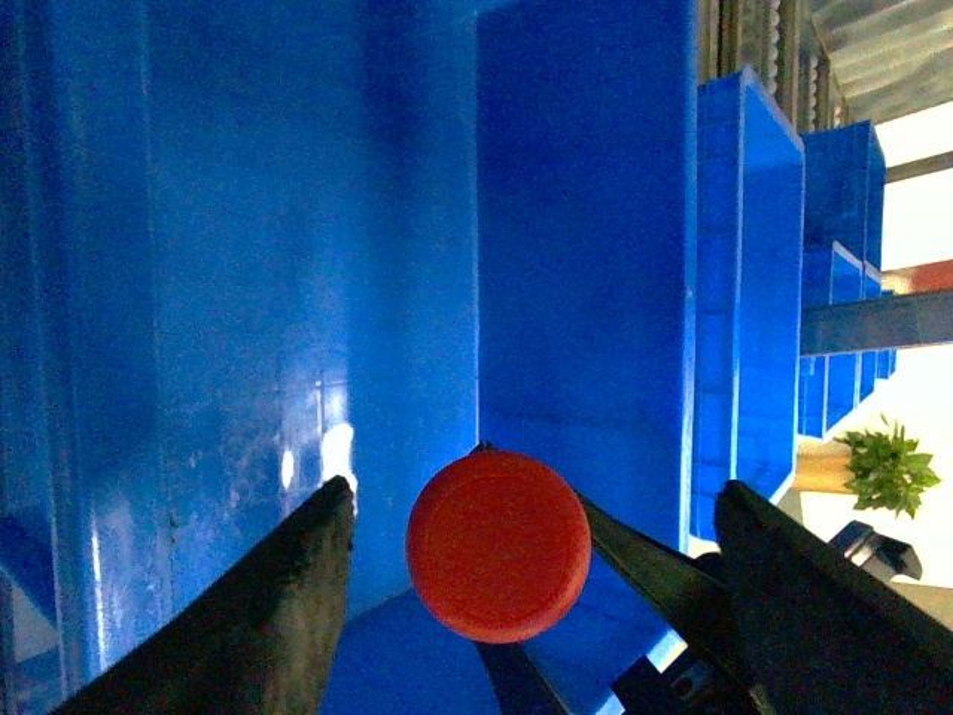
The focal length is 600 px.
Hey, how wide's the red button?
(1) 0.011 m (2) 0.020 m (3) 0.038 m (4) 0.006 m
3
